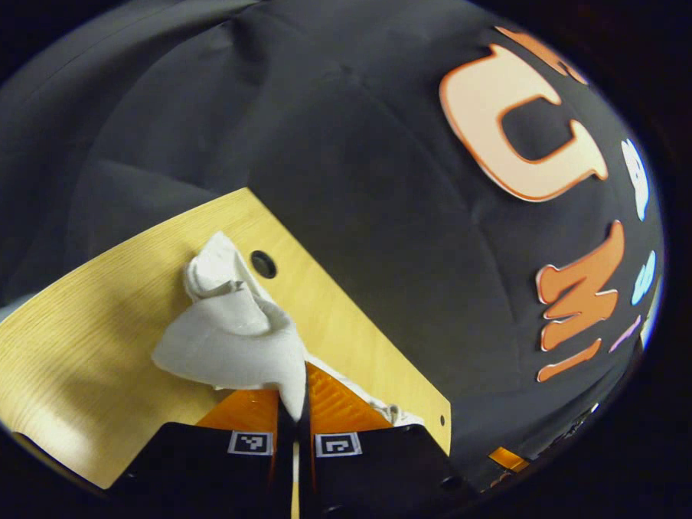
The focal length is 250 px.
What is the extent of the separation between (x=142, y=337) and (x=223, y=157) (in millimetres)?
393

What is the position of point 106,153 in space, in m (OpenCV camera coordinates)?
(-0.400, -0.220, 0.228)

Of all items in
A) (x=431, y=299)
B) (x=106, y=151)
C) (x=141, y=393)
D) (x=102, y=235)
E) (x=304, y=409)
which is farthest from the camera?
(x=431, y=299)

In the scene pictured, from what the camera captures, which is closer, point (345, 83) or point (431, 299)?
point (345, 83)

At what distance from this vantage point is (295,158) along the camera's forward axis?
430 mm

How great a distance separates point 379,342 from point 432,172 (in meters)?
0.47

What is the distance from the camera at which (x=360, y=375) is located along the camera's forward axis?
0.45 metres

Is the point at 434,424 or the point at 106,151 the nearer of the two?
the point at 106,151

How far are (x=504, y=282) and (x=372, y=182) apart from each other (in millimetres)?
375

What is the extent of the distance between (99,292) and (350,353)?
44.1cm

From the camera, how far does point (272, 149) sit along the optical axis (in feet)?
1.38

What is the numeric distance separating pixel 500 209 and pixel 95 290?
0.60 m

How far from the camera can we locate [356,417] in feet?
0.27

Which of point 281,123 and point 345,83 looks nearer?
point 345,83

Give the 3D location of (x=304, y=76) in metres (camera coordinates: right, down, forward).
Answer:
(-0.048, -0.356, 0.303)

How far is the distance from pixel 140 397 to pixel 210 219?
0.32 meters

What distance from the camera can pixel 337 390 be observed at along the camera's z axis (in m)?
0.10

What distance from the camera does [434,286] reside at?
52.7 centimetres

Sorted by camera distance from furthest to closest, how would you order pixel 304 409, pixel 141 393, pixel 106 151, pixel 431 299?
pixel 431 299 > pixel 106 151 > pixel 141 393 > pixel 304 409

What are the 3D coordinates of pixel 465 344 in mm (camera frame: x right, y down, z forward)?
(354, 264, 603)

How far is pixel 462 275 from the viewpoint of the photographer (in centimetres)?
49.1

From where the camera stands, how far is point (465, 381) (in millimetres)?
712

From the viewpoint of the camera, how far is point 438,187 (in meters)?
0.41
